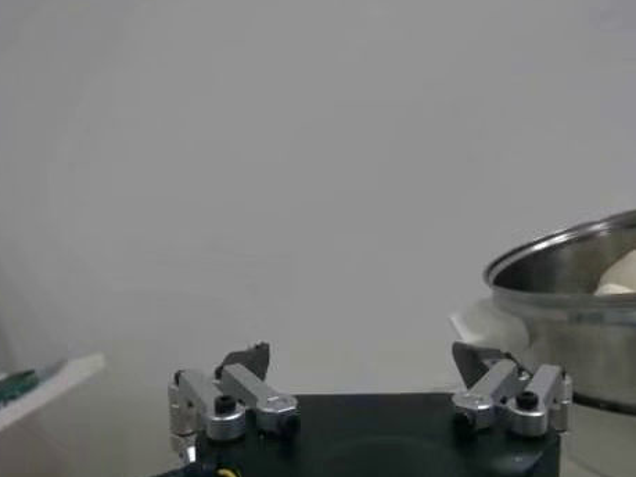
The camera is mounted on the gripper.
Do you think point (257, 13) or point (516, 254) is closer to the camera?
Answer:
Point (516, 254)
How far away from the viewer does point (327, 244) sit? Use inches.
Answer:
~26.9 inches
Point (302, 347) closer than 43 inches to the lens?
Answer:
Yes
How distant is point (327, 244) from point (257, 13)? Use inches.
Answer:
~13.8 inches
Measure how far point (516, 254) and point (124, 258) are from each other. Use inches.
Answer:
~22.5 inches
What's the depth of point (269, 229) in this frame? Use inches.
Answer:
~27.2 inches
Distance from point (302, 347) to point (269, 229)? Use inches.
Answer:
~7.4 inches
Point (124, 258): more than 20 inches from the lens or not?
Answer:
Yes
